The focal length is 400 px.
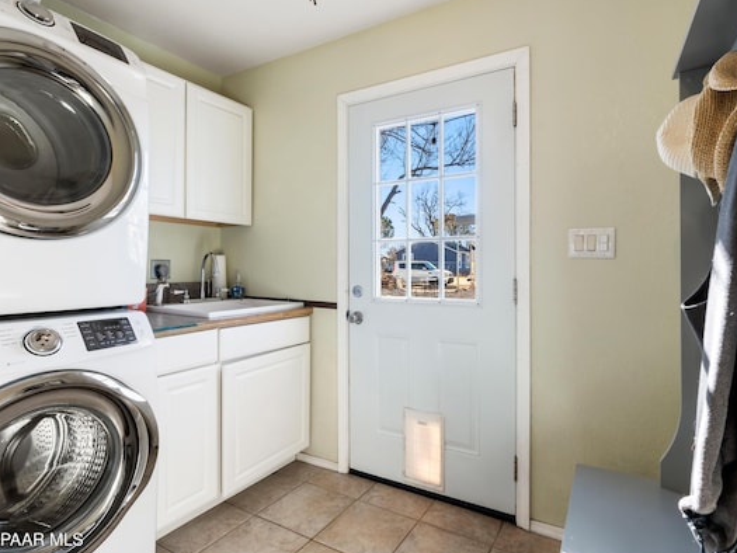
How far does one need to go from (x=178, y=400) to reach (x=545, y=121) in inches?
75.0

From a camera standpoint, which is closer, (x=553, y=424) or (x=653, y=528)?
(x=653, y=528)

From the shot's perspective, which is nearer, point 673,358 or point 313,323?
point 673,358

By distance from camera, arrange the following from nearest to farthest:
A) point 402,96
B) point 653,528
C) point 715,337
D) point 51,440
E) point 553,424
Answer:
point 715,337 < point 653,528 < point 51,440 < point 553,424 < point 402,96

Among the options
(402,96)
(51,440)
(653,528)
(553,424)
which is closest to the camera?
(653,528)

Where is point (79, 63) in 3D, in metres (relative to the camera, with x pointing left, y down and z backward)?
(0.87, -0.65, -1.25)

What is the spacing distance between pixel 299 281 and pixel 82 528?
142 cm

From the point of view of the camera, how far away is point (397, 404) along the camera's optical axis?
6.67ft

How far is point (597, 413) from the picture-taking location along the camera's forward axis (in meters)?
1.55

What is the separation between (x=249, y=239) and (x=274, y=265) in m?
0.27

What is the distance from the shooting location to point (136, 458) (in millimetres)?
1302

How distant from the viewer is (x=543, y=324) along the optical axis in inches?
65.1

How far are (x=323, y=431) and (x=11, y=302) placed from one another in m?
1.58

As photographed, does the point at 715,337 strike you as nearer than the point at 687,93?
Yes

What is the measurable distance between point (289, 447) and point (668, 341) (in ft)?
6.06

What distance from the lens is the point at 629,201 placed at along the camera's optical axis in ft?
4.83

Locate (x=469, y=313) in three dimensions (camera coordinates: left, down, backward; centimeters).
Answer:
(-47, 17, -182)

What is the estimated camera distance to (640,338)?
4.81 ft

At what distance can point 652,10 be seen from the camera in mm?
1416

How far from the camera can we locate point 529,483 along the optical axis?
1694 mm

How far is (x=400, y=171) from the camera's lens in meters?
2.00

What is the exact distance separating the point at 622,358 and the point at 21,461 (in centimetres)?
198

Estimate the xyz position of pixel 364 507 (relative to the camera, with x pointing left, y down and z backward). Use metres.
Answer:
(0.01, 1.09, -1.91)
